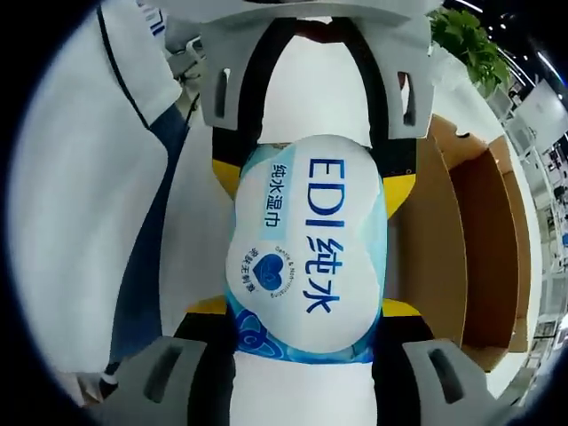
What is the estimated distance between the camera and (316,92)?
0.833 ft

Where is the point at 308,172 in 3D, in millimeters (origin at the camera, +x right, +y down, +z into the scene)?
(5, -20, 86)

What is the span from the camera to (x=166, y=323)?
143mm

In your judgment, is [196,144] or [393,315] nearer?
[393,315]

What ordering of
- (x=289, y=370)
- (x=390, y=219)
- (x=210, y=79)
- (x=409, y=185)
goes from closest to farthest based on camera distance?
1. (x=210, y=79)
2. (x=409, y=185)
3. (x=289, y=370)
4. (x=390, y=219)

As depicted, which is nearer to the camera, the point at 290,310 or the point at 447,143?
the point at 290,310

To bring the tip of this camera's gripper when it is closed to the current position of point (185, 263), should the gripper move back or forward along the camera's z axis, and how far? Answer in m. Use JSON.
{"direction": "forward", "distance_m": 0.038}

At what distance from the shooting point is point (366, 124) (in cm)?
23.9

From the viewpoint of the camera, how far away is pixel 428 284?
130 mm

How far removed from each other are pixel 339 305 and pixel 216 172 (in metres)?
0.099

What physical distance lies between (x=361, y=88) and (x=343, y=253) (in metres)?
0.335

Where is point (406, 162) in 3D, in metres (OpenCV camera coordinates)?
(0.055, -0.027, 0.080)

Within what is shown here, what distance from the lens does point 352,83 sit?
0.899 ft

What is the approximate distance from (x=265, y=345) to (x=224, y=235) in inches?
4.97

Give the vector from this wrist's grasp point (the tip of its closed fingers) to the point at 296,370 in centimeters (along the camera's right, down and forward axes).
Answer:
(-1.2, 10.0, 1.4)

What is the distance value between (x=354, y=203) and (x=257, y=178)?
0.046 meters

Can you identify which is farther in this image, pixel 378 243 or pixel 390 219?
pixel 390 219

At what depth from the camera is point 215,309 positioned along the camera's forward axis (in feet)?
0.259

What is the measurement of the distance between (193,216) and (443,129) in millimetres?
296

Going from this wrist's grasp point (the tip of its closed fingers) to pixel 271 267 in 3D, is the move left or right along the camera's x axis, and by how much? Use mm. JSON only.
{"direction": "left", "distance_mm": 23}

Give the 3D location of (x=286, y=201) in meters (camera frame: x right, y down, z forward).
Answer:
(-0.005, -0.007, 0.082)

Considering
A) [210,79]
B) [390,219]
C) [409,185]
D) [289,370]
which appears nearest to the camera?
[210,79]

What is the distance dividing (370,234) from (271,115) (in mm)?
222

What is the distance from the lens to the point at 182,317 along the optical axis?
14.8 centimetres

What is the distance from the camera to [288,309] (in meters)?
0.072

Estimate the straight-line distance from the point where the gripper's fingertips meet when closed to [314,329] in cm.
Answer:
5.9

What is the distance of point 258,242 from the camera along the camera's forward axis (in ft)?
0.266
